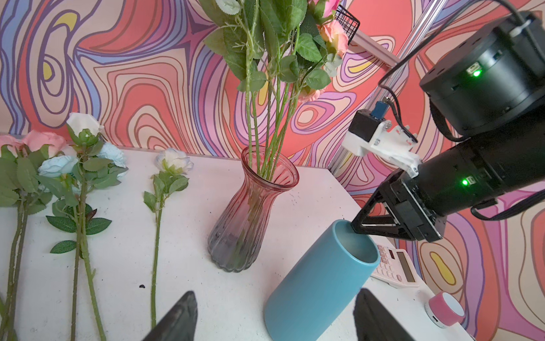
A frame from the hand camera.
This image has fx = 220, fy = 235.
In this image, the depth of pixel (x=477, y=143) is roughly 20.9 centimeters.
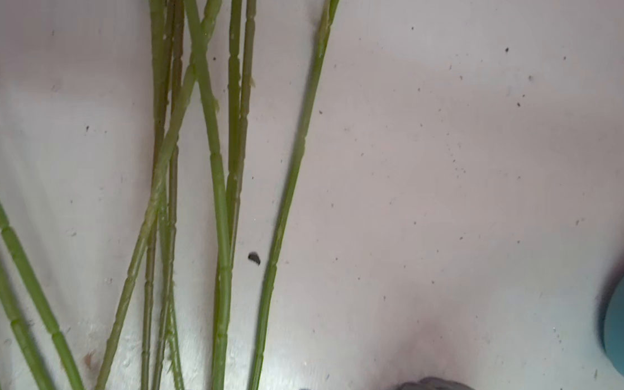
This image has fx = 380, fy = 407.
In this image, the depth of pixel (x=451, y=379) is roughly 27.8 centimeters.
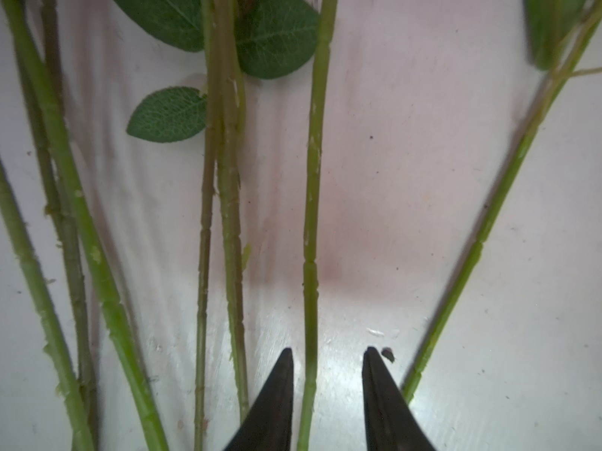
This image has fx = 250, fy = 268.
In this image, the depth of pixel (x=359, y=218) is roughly 11.9 centimeters.
